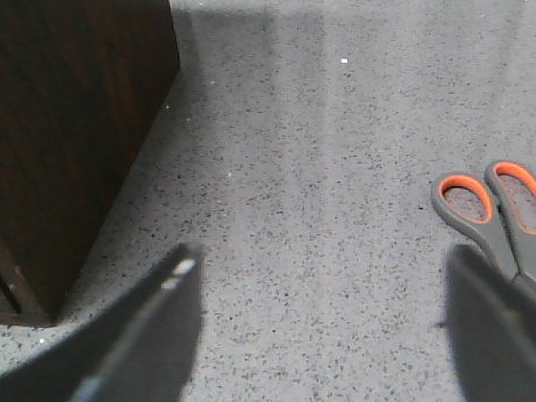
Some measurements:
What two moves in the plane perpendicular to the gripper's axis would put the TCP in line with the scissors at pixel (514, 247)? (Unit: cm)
11.5 centimeters right, 11.6 centimeters down
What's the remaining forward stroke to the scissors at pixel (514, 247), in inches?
7.7 inches
